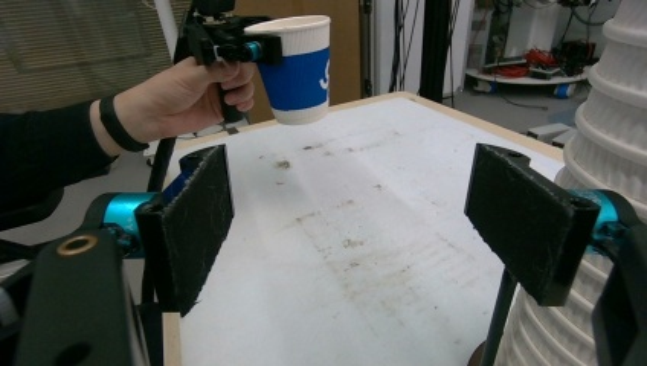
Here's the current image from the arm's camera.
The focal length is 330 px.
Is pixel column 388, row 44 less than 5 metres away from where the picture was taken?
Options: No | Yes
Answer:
Yes
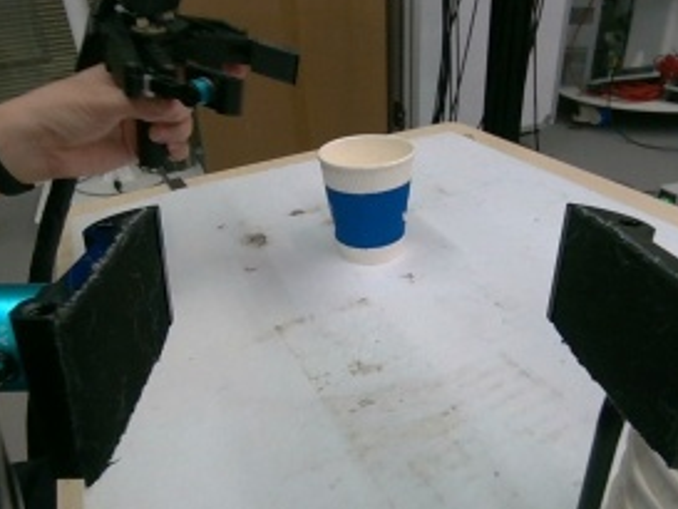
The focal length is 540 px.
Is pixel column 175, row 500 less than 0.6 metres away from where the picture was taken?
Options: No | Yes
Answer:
Yes
